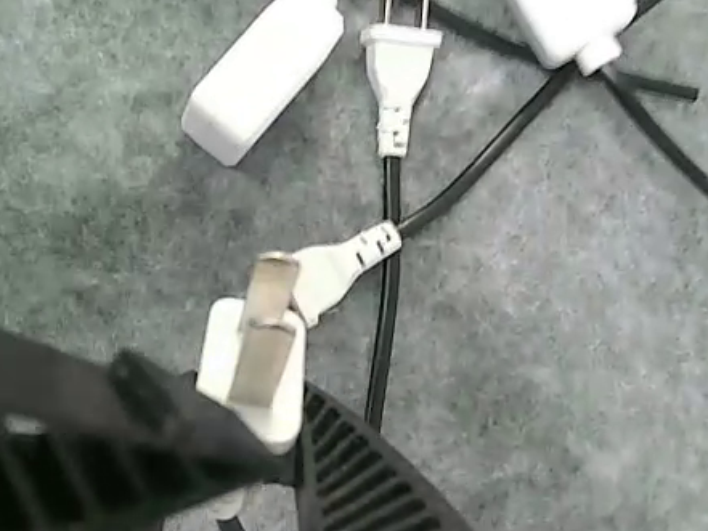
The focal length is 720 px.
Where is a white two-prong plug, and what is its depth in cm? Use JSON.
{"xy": [252, 350], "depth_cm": 10.2}
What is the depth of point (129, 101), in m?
0.22
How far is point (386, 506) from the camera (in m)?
0.10
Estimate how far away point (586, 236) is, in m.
0.24
